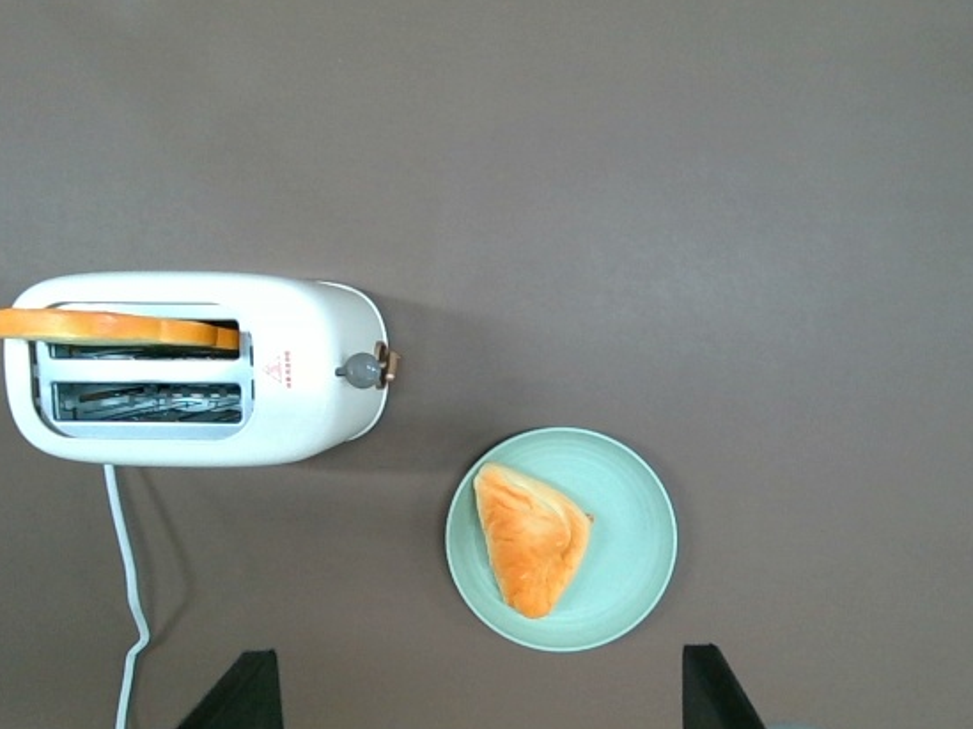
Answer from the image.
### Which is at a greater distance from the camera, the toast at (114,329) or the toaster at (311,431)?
The toaster.

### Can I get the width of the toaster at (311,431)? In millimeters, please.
129 mm.

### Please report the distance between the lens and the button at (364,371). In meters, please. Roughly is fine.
0.46 m.

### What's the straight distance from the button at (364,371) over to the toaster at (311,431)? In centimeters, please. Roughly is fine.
5 cm.

